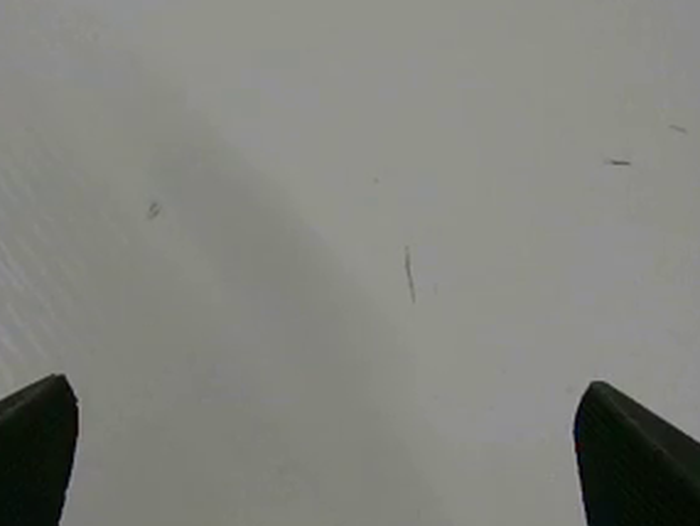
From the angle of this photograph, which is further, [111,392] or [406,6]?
[406,6]

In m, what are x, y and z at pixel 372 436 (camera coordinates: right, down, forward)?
(0.005, 0.044, 0.244)

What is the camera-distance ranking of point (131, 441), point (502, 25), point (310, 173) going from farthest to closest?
point (502, 25) > point (310, 173) > point (131, 441)

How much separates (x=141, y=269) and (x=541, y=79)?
15.4 cm

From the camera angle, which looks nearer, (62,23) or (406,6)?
(62,23)

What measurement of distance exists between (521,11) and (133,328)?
17.8 cm

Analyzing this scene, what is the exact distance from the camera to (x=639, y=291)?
11.84 inches

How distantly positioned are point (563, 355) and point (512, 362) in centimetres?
1.9

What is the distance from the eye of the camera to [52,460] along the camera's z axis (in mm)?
139

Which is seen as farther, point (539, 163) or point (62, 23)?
point (539, 163)

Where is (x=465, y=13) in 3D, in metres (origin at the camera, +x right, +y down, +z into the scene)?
(0.037, -0.081, 0.315)

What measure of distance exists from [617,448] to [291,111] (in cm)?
16.9

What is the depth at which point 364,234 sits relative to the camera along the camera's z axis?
0.875 feet

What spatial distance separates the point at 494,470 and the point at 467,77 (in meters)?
0.125

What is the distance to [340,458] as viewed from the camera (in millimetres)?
238

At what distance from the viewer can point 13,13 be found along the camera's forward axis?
24.6 cm

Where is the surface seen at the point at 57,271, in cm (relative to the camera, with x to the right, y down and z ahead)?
(-6.9, 0.2, 22.6)

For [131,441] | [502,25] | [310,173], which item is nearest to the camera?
[131,441]

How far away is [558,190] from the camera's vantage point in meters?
0.303

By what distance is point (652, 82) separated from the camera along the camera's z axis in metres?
0.341

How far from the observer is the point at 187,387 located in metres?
0.229

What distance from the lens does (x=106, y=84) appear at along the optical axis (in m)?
0.250

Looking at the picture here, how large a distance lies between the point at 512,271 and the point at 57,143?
0.433 feet
